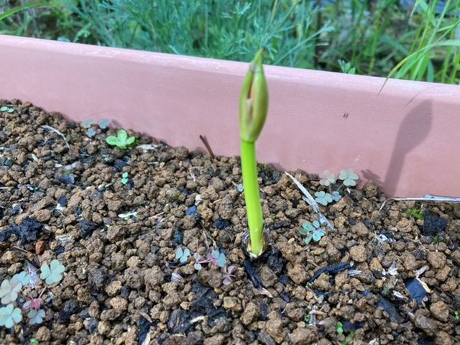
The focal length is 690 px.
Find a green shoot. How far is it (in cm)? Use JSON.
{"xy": [248, 147], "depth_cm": 35.6}
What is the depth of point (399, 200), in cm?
48.1
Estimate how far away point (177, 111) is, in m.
0.500
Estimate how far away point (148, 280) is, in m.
0.422
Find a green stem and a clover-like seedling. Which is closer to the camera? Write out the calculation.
Green stem: at (251, 196), depth: about 38.3 cm
Clover-like seedling: at (121, 139), depth: about 51.9 cm
Comparison: 38.3 < 51.9
Answer: green stem
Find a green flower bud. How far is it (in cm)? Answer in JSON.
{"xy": [253, 101], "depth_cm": 32.8}
